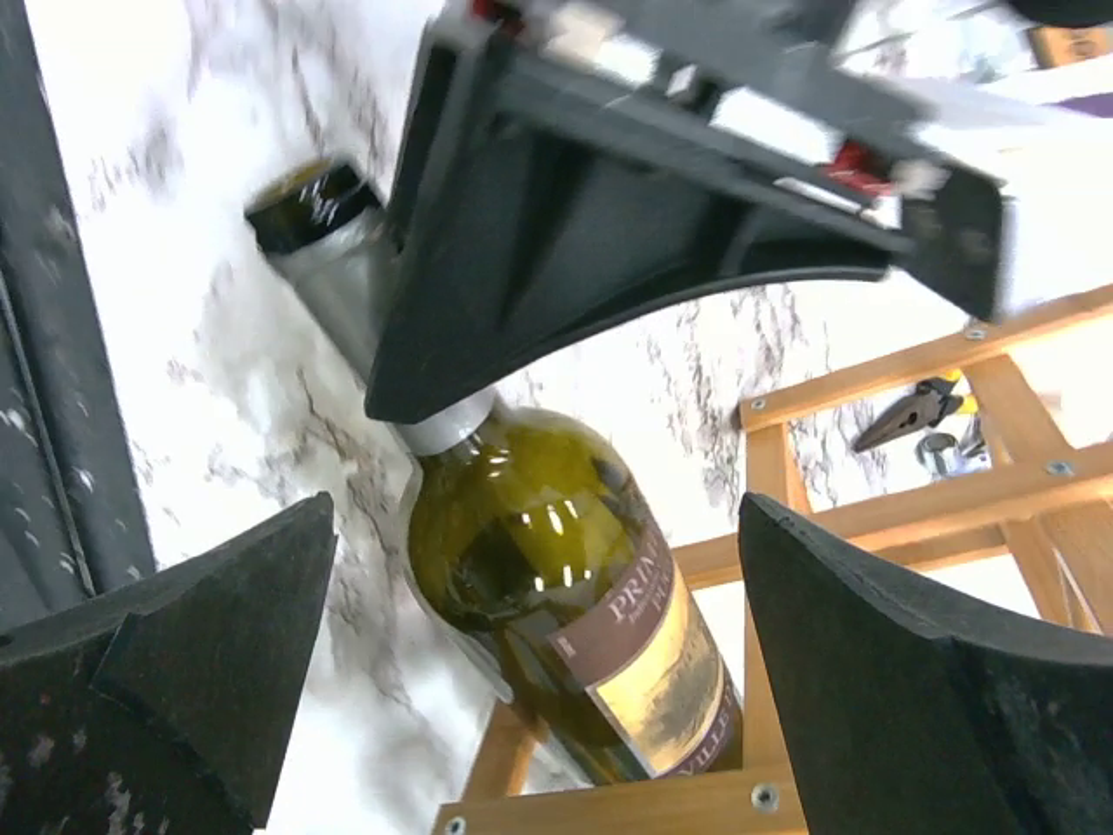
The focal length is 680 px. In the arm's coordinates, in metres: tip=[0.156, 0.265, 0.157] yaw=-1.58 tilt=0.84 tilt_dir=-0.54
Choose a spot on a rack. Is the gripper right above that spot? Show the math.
Rack: at (1037, 508)
Where the gripper would land: (467, 472)
Offset right in the picture ≈ 0.178 m
Offset up in the picture ≈ -0.025 m
Picture right, in the arm's axes = (cos(yaw), sin(yaw)) = (cos(-1.58), sin(-1.58)) = (-0.009, -1.000)
Picture up, in the arm's axes = (-sin(yaw), cos(yaw)) = (1.000, -0.009)
Move = offset right × picture right + offset up × picture up = 0.178 × (-0.009, -1.000) + (-0.025) × (1.000, -0.009) = (-0.027, -0.178) m
Goal = tip + move = (0.156, 0.265) + (-0.027, -0.178) = (0.129, 0.087) m
Length of the move = √((-0.027)² + (-0.178)²) = 0.180 m
Lined up (within 0.02 m)? 0.180 ≥ 0.02, so no
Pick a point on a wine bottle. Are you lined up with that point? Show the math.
Wine bottle: at (539, 552)
Where the gripper would land: (467, 472)
Offset right in the picture ≈ 0.015 m
Offset up in the picture ≈ -0.021 m
Picture right, in the arm's axes = (cos(yaw), sin(yaw)) = (cos(-1.58), sin(-1.58)) = (-0.009, -1.000)
Picture up, in the arm's axes = (-sin(yaw), cos(yaw)) = (1.000, -0.009)
Move = offset right × picture right + offset up × picture up = 0.015 × (-0.009, -1.000) + (-0.021) × (1.000, -0.009) = (-0.021, -0.015) m
Goal = tip + move = (0.156, 0.265) + (-0.021, -0.015) = (0.135, 0.250) m
Length of the move = √((-0.021)² + (-0.015)²) = 0.026 m
Lined up (within 0.02 m)? 0.026 ≥ 0.02, so no
